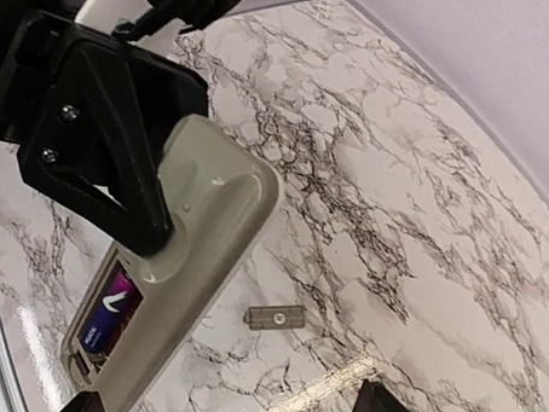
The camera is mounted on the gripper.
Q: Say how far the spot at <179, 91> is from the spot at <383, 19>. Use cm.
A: 69.3
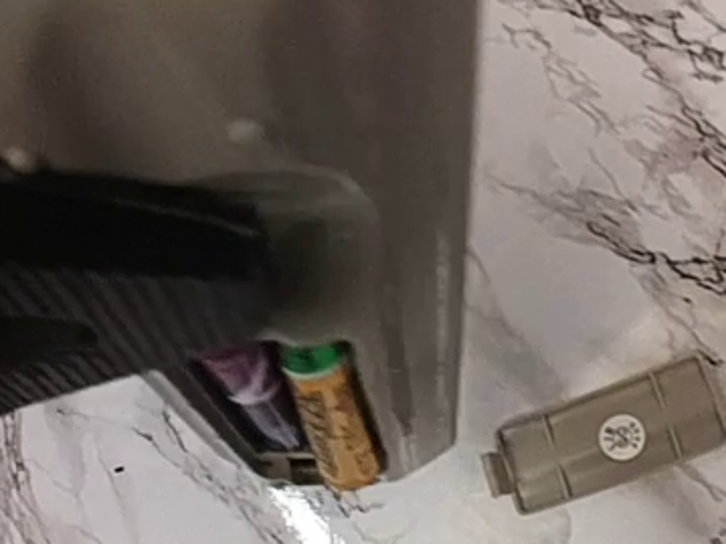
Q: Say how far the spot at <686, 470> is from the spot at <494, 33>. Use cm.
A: 14.4
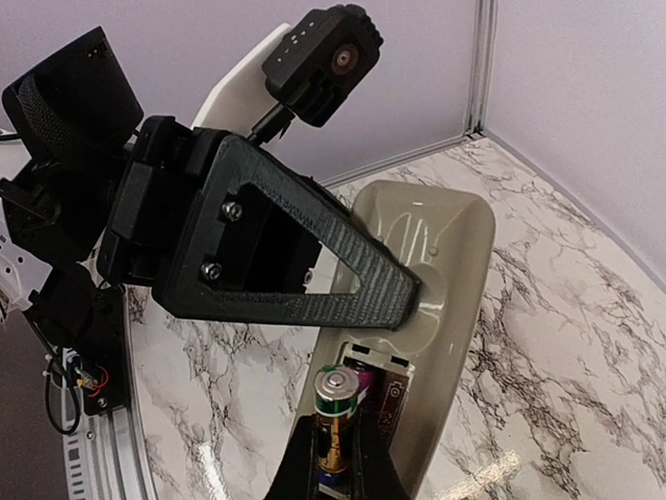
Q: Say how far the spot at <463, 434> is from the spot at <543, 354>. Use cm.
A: 13.6
